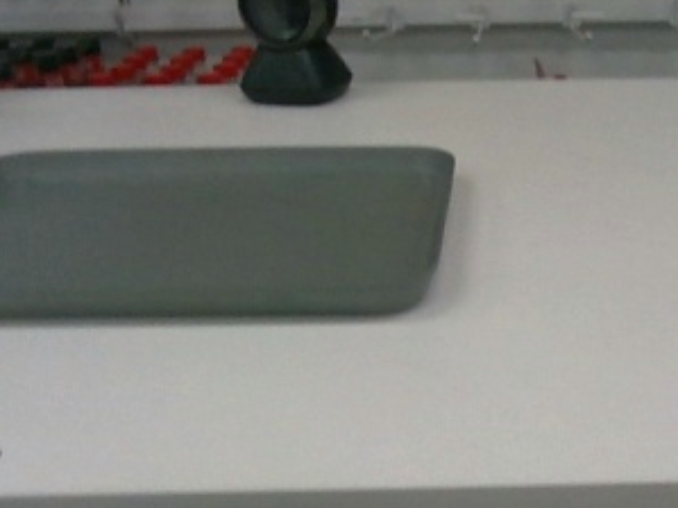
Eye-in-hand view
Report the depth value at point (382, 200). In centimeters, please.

The depth is 64.4 centimeters.

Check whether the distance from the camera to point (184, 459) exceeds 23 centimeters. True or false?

true

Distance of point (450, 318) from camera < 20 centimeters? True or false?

false

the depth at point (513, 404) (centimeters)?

39.7 centimeters.

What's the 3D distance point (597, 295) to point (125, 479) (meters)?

Estimated: 0.263 meters.

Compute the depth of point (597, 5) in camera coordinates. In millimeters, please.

Roughly 1374 millimeters from the viewpoint.

